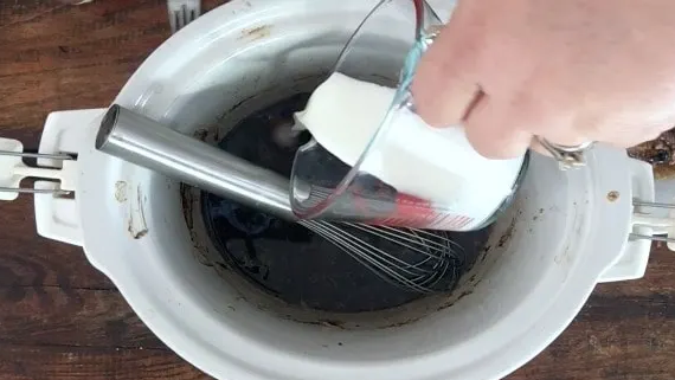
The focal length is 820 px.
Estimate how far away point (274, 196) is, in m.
0.469
